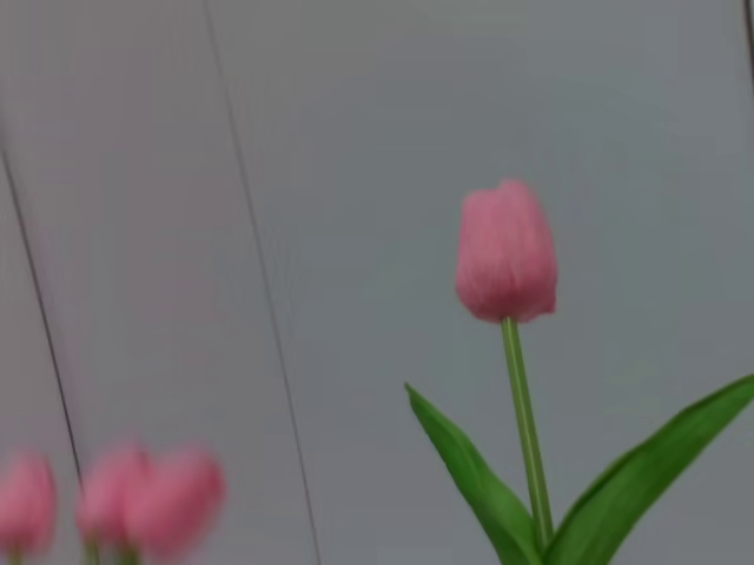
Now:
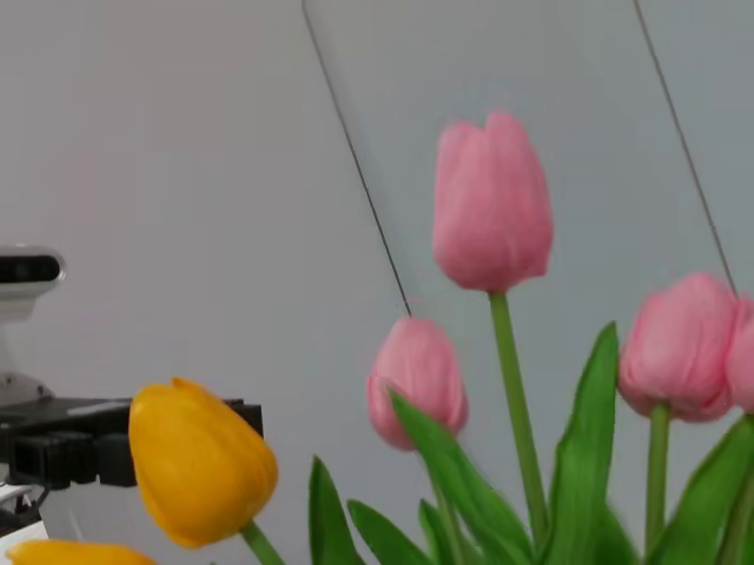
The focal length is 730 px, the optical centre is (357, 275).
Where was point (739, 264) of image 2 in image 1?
[287, 352]
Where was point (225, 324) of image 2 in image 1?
out of view
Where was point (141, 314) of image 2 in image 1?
out of view
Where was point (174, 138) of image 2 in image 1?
out of view
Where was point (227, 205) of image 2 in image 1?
out of view
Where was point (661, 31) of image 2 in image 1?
[252, 170]
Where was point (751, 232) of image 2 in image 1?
[296, 330]
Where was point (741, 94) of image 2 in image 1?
[297, 232]
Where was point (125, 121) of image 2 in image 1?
out of view
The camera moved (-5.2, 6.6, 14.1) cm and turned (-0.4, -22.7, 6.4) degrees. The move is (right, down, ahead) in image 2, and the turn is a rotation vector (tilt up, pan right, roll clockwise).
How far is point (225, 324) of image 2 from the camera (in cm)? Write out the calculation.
Match in image 1: out of view, so can't triangulate
Depth ≈ 70.7 cm
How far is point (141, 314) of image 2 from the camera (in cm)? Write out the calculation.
Match in image 1: out of view, so can't triangulate
Depth ≈ 67.7 cm
